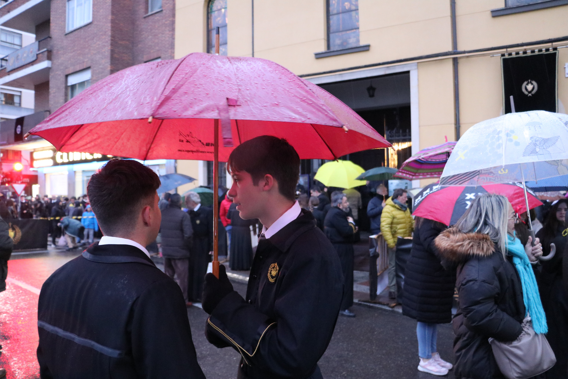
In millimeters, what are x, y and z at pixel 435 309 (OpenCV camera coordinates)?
(1685, 1332, 4465)

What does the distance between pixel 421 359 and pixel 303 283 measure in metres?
3.71

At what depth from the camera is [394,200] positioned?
277 inches

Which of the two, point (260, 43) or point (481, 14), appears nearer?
point (481, 14)

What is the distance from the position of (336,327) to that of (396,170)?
19.1ft

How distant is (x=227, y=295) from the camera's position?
67.1 inches

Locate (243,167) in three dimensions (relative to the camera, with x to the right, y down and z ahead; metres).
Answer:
(-0.18, -0.10, 1.77)

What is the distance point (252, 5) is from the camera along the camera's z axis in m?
12.8

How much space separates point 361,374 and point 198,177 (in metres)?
10.8

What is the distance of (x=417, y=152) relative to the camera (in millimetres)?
7410

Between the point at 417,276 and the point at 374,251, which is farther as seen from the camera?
the point at 374,251

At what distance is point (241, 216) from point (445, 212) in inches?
132

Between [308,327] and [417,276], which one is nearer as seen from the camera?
[308,327]

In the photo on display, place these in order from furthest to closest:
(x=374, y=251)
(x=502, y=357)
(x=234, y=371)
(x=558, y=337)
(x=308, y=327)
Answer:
(x=374, y=251) > (x=234, y=371) > (x=558, y=337) > (x=502, y=357) > (x=308, y=327)

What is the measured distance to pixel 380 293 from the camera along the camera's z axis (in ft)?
25.2

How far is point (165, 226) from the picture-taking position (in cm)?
707

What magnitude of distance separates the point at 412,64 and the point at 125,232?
10.2 m

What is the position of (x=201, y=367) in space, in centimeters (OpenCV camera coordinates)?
(-94, 201, 455)

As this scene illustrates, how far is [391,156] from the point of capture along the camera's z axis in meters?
13.0

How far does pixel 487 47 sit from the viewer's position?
947cm

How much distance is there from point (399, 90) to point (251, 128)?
1075 centimetres

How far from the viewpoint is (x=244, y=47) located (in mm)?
13016

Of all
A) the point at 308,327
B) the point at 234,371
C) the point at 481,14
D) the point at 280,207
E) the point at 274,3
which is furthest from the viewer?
the point at 274,3
